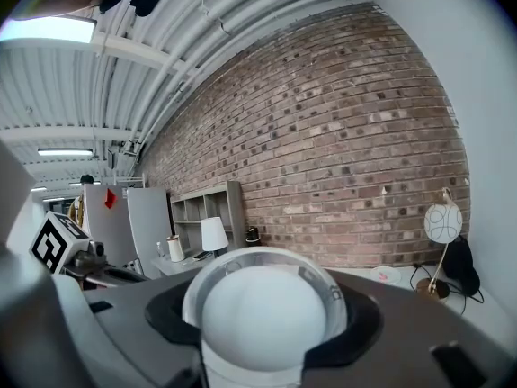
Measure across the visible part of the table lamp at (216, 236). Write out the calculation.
Actual span: about 13.5 cm
Edge pixels: (202, 238), (226, 236)
Span in pixels = sqrt((226 - 202)^2 + (238 - 236)^2) = 24 px
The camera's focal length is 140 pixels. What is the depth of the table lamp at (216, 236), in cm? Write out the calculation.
Distance from the camera = focal length * actual span / span in pixels = 140 * 13.5 / 24 = 78.8 cm
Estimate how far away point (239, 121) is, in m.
0.93
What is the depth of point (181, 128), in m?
1.43
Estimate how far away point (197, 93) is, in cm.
122.0
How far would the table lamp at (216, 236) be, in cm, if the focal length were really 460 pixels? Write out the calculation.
Distance from the camera = focal length * actual span / span in pixels = 460 * 13.5 / 24 = 258.8 cm
